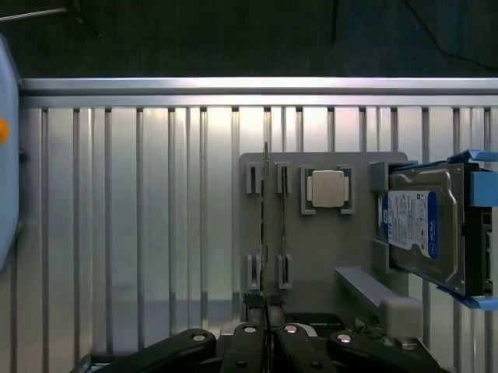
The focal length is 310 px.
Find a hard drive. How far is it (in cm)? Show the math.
Position in the image: (433, 229)
Opposite edges: (434, 164), (436, 284)
Size in the image = √((436 - 434)² + (284 - 164)²) = 120 px
True size ≈ 10.2 cm
Depth = focal length × true size / size in the image = 310 × 10.2 / 120 = 26.4 cm
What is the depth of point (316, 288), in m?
0.37
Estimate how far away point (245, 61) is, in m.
1.25
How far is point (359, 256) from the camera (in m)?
0.38
